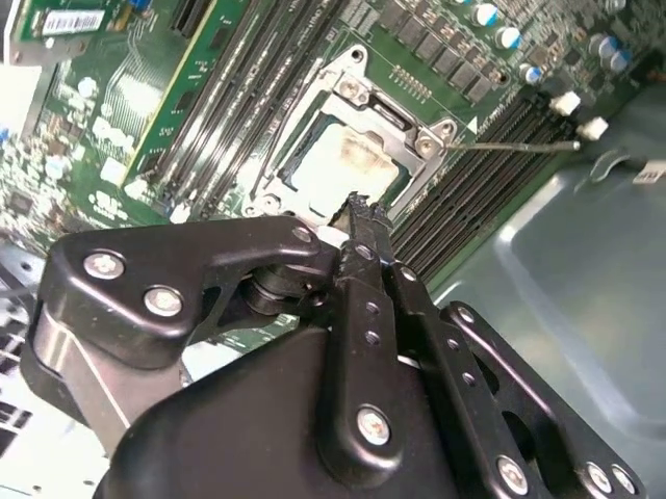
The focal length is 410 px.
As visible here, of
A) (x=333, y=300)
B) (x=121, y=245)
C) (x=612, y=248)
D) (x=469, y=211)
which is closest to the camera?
(x=121, y=245)

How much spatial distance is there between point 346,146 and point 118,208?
0.13 metres

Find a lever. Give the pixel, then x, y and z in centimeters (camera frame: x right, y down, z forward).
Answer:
(520, 146), at (9.4, -5.0, 20.3)

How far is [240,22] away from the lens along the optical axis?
17.3 cm

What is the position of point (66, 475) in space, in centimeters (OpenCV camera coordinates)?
(-13.4, 11.5, 20.6)

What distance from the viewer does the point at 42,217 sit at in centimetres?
22.1

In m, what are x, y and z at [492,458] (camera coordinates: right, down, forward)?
(0.026, 0.034, 0.066)

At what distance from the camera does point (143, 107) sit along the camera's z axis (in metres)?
0.19

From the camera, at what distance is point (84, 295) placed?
6.3cm

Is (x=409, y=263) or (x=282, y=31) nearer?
(x=282, y=31)

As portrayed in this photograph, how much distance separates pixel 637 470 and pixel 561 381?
40 millimetres

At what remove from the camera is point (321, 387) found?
0.07 meters

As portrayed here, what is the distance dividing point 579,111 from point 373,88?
0.09 metres

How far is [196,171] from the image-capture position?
0.679 ft

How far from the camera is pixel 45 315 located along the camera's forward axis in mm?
68

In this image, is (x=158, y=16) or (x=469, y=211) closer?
(x=158, y=16)

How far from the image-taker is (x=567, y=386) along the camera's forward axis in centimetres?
15.4

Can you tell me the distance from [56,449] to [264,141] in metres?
0.18
